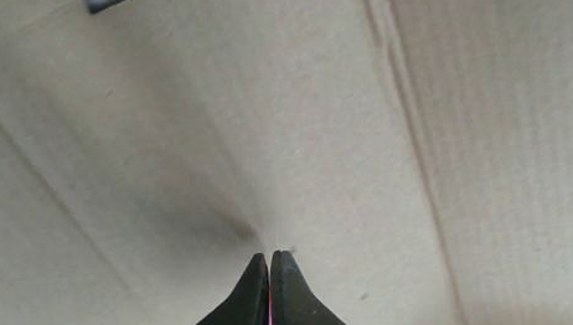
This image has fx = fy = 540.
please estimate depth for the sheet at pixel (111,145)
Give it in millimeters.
131 millimeters.
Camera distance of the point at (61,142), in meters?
0.126 meters.
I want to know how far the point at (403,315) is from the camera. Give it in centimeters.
19.3 centimeters.
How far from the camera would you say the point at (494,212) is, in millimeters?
183 millimeters.
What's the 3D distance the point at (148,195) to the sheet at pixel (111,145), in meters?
0.017 meters.
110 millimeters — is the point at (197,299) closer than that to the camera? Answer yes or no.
No.
